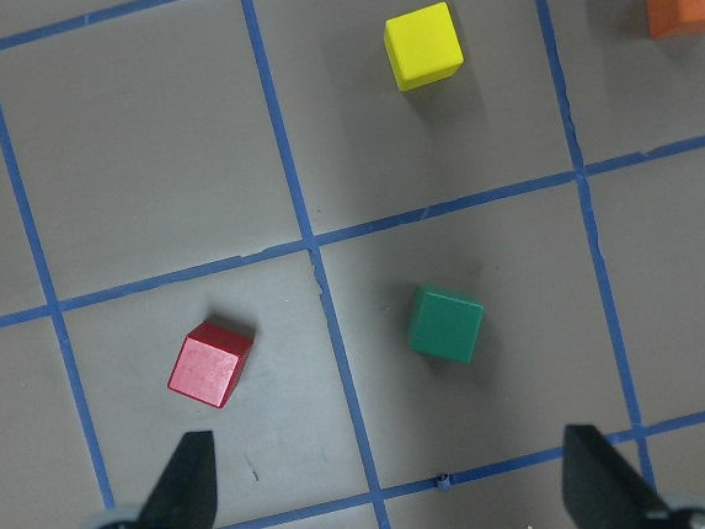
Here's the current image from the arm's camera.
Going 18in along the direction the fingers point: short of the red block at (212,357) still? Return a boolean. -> false
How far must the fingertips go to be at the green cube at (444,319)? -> I estimate 29.7cm.
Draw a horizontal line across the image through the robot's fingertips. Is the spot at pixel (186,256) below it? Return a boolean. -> False.
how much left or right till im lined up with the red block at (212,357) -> Roughly 11.7cm left.
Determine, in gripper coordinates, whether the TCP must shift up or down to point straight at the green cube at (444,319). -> You'd move down.
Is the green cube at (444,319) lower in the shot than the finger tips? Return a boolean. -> False.
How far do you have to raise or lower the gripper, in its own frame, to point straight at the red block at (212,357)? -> It's 7.3cm down.
